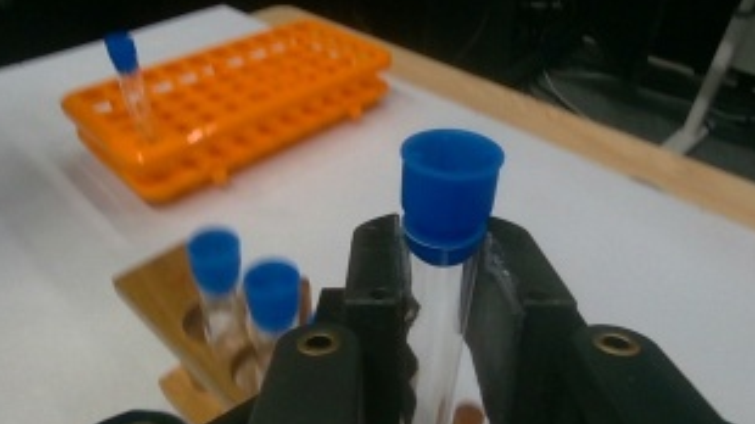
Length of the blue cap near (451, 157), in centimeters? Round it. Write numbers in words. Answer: two centimetres
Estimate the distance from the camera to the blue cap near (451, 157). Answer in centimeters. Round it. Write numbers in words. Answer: seven centimetres
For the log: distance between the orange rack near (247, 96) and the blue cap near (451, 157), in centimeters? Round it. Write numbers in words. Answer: thirty-six centimetres
